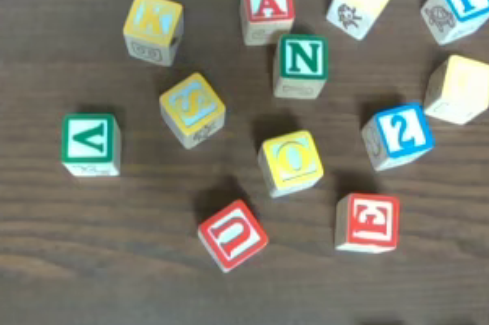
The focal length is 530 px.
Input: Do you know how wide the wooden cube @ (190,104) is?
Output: Around 3.4cm
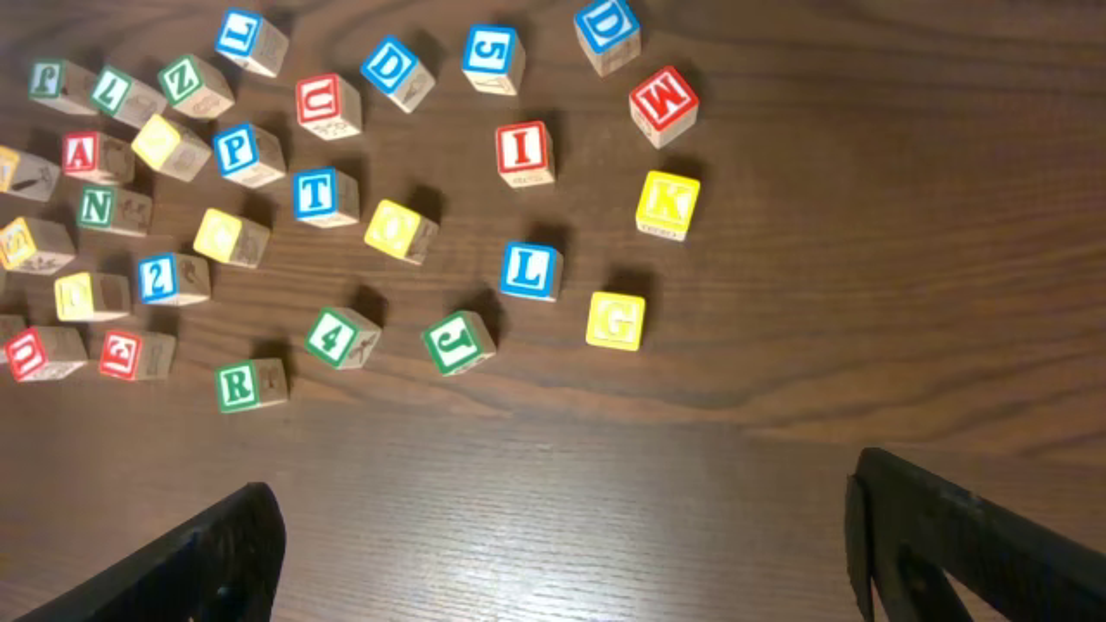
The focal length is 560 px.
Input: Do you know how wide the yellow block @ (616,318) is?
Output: Around 2.9cm
